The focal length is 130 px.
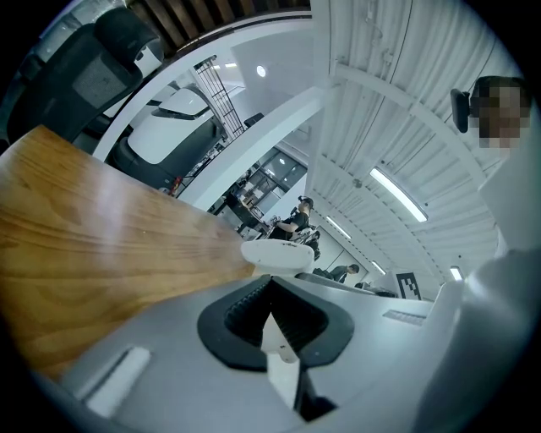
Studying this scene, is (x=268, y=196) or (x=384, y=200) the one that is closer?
(x=384, y=200)

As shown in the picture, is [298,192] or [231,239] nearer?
[231,239]

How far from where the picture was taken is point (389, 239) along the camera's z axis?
107.00 inches

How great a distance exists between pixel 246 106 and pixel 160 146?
6863 millimetres

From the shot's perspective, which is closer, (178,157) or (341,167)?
(178,157)

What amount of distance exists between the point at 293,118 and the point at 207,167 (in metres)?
1.056

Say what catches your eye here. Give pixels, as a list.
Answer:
- cup (275,254)

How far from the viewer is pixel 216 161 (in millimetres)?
1143

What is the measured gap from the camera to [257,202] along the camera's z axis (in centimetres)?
654.0

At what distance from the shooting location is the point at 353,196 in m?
2.850

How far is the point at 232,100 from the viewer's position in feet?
16.724

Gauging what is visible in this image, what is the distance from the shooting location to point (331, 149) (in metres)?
2.314

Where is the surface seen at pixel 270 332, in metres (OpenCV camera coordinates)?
(-0.002, 0.311, 0.264)

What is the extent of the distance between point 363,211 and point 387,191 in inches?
45.02

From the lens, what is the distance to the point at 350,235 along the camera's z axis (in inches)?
150.36

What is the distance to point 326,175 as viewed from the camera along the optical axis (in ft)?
10.124

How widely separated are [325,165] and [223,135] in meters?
2.352

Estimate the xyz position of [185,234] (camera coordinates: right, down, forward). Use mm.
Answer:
(-271, 64, 358)
